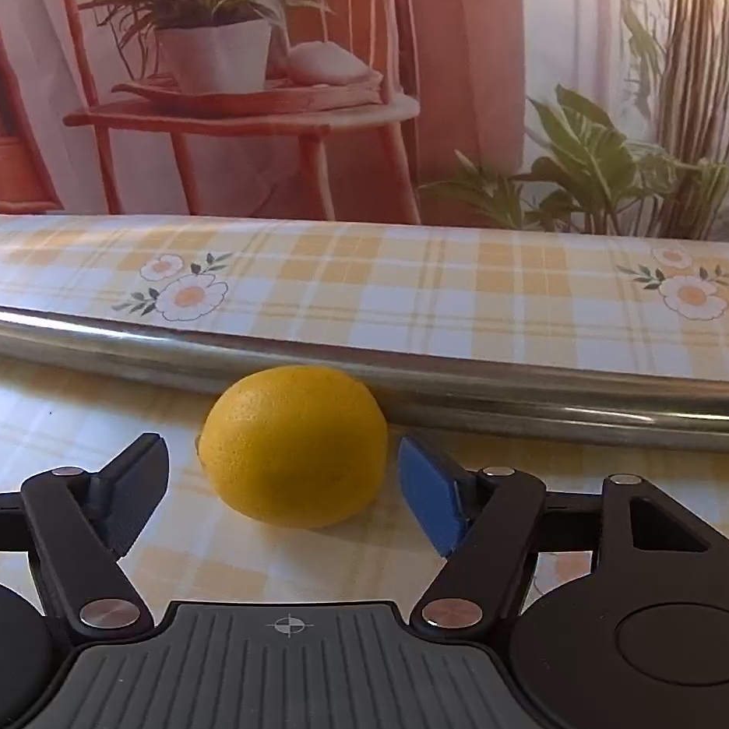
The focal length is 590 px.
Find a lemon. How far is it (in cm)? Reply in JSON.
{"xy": [294, 442], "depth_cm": 17.1}
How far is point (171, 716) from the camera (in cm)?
4.3
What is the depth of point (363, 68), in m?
0.562
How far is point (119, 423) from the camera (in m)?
0.250
